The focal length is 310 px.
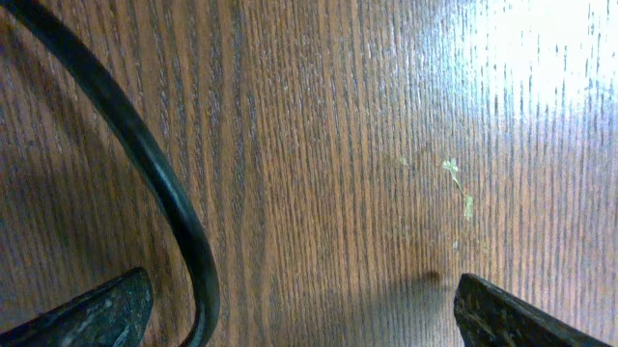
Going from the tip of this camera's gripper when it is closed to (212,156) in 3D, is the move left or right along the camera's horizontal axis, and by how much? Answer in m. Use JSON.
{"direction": "left", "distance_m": 0.029}

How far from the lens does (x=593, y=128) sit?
9.8cm

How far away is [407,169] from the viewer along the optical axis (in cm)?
10.0

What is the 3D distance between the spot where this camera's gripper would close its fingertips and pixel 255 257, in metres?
0.02

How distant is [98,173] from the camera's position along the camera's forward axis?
0.10 metres

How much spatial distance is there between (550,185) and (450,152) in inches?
1.39

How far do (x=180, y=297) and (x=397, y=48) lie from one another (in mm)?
107

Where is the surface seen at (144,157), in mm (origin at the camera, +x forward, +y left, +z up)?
(77, 40, 4)

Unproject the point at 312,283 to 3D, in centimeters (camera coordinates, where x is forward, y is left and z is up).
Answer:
(10.5, -0.2, -3.7)

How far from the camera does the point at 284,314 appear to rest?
10.7 cm

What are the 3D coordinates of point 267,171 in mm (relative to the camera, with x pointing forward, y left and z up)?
(99, 12, 0)

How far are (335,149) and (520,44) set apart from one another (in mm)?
64

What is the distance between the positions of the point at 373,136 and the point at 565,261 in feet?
0.26

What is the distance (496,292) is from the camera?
0.253 feet

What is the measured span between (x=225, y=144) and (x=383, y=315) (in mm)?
78

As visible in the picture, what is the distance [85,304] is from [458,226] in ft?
0.34

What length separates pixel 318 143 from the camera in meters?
0.10

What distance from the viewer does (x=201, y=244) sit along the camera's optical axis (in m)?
0.08

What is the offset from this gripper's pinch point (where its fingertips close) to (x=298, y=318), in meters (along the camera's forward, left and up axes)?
(0.012, 0.002, -0.015)

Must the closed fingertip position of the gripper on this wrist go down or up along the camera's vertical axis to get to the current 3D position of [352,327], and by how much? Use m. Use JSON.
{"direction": "down", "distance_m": 0.018}

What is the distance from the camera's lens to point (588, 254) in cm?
10.4

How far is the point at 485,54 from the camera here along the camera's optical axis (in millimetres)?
94
